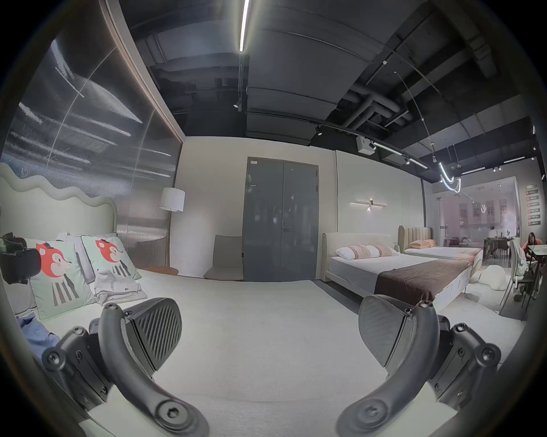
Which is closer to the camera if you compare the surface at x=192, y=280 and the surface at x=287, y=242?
surface at x=192, y=280
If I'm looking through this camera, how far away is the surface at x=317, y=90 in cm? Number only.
166
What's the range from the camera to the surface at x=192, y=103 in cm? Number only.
281
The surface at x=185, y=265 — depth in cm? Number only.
259
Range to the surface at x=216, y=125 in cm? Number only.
289
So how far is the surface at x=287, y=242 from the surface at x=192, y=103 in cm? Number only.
376
